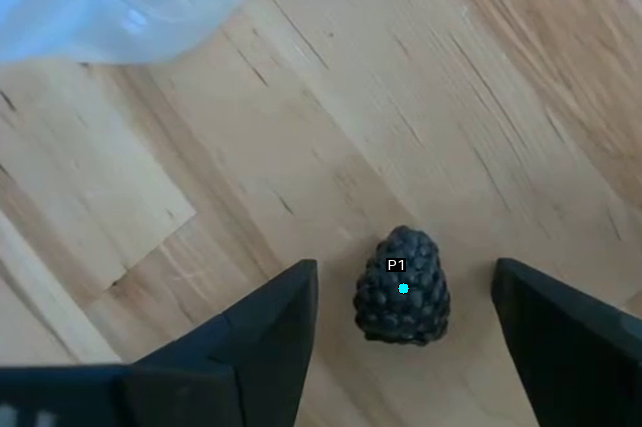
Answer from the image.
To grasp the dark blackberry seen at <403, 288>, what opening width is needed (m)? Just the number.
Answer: 0.021
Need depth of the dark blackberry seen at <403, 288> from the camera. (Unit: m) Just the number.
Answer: 0.095
